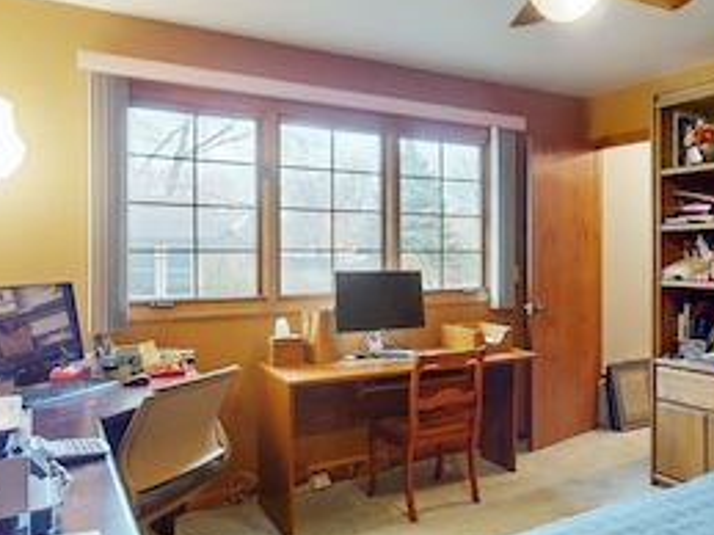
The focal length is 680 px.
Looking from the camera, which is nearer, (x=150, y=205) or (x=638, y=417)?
(x=150, y=205)

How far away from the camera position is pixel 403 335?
4.10 metres

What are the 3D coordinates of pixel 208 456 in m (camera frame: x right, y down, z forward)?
(-0.51, 0.71, 2.82)

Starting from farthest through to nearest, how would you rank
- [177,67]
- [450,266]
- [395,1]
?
[450,266] → [177,67] → [395,1]

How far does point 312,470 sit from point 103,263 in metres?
1.51

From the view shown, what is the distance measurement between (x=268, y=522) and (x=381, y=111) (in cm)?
222

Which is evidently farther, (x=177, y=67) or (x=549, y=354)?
(x=549, y=354)

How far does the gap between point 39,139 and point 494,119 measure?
2.34 m

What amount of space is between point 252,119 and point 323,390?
151 cm

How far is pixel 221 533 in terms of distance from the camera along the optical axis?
132 inches

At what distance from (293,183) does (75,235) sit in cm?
104

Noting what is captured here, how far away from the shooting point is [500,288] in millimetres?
4180

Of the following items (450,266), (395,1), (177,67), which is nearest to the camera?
(395,1)

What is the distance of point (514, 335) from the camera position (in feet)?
14.2

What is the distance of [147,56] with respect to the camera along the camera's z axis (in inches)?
138

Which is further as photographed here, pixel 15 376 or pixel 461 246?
pixel 461 246

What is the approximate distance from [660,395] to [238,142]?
2638 mm

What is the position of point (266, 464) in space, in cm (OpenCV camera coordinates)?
(-39, 96, 357)

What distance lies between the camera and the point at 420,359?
3.23 metres

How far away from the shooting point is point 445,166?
4247 mm

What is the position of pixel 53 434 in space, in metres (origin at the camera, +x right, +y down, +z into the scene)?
(-0.86, 0.50, 2.37)

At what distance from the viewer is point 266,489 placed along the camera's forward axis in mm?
3585

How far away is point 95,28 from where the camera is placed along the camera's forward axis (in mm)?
3427
